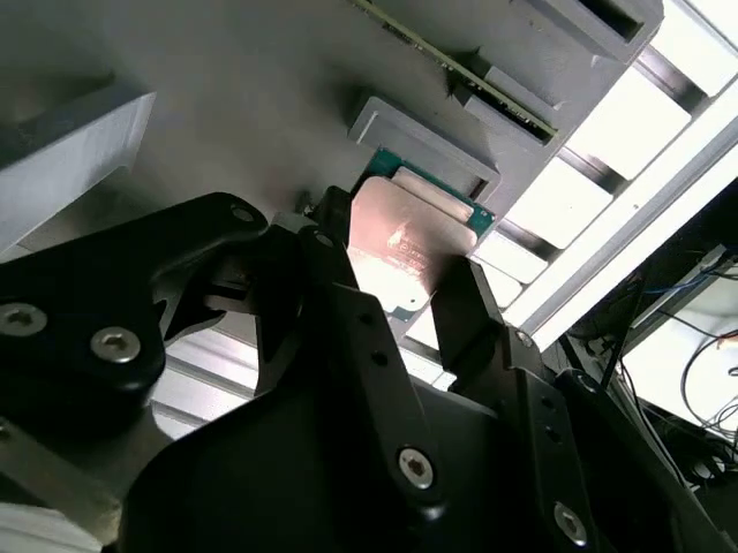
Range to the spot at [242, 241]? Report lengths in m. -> 0.102
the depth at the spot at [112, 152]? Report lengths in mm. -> 160
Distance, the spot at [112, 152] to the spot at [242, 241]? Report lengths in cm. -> 9.3
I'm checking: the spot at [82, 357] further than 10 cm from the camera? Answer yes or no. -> No.
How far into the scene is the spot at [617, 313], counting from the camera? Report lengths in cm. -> 121.3
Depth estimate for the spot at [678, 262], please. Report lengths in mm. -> 1059
